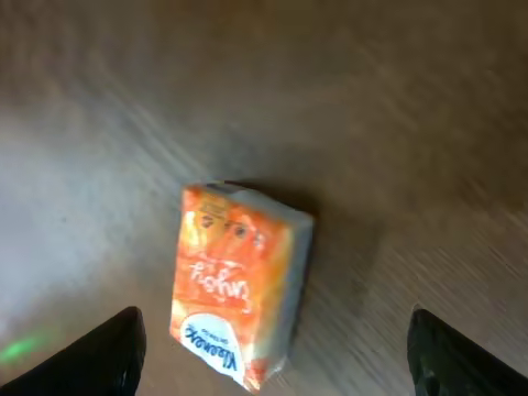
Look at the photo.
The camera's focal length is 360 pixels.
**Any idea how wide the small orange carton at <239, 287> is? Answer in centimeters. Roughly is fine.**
5

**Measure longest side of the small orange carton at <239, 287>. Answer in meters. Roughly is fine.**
0.07

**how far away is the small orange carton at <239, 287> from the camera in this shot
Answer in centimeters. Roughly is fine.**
13

